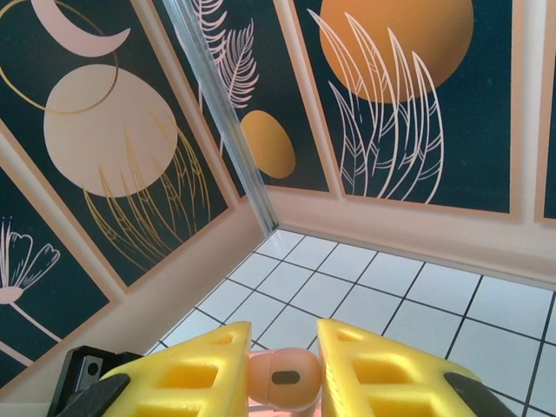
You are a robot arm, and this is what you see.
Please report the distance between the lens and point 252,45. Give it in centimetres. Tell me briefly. The camera is separated from point 252,45 by 67.6 centimetres.
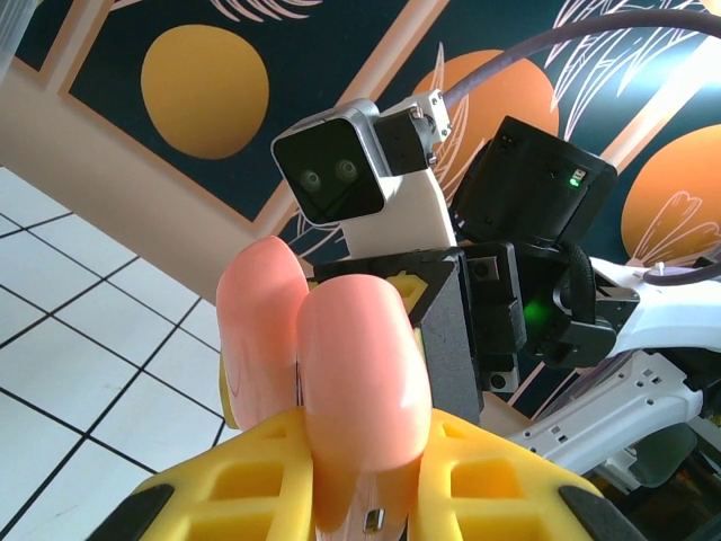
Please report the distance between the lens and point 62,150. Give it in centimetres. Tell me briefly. The camera is separated from point 62,150 by 63.9 centimetres.
